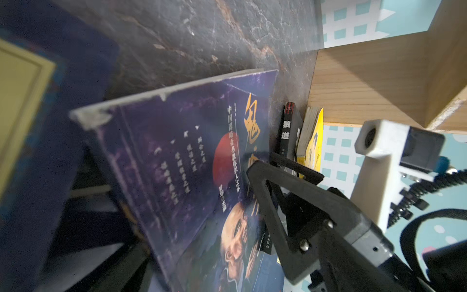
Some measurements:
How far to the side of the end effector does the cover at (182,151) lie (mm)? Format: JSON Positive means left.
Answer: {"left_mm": 26}
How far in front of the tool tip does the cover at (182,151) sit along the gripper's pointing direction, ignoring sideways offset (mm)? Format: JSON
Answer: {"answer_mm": 8}
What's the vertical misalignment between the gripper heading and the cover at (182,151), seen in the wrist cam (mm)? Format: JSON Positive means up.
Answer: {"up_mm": 48}
